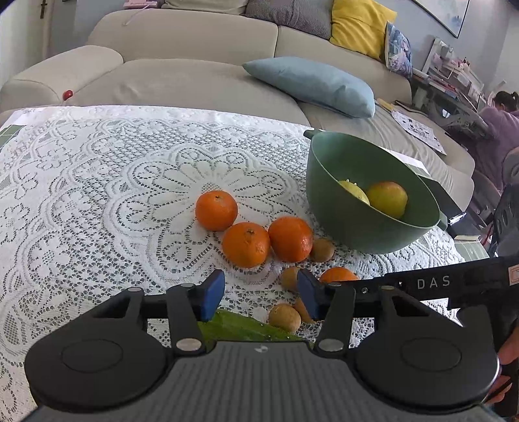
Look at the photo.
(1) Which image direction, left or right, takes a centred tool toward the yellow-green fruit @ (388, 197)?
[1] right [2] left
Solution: [1] right
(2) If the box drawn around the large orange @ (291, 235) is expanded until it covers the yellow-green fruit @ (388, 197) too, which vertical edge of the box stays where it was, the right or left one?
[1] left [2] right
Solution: [1] left
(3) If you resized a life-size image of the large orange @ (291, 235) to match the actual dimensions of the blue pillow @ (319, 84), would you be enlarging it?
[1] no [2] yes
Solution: [2] yes
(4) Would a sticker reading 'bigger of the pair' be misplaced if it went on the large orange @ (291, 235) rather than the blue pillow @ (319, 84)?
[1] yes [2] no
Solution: [1] yes
